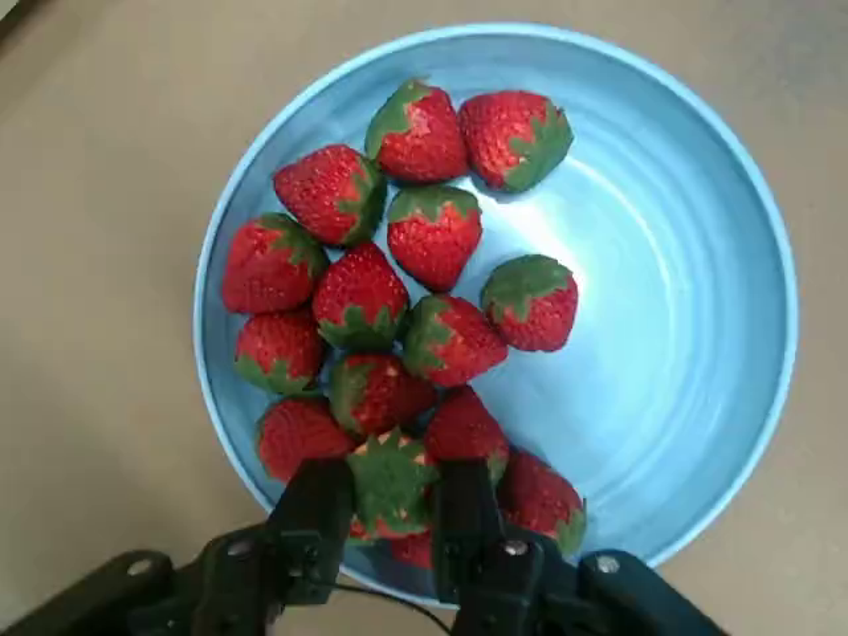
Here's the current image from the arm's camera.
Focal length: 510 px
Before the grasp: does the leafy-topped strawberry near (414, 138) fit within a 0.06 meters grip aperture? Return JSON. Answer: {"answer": true}
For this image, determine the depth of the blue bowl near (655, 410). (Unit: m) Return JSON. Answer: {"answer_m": 0.190}
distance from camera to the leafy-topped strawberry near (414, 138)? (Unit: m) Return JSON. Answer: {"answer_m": 0.151}
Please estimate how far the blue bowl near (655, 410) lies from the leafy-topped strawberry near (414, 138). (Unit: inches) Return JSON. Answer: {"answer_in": 5.1}
